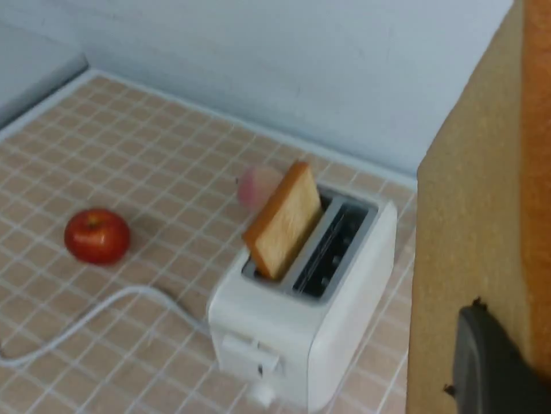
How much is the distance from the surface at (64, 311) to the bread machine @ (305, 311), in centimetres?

37.5 cm

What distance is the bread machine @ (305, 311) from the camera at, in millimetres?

465 mm

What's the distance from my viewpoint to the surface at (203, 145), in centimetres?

89.2 cm

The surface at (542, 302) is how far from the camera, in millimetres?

77 mm

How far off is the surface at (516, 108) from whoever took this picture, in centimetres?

8.5 cm

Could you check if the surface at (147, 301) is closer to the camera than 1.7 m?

yes

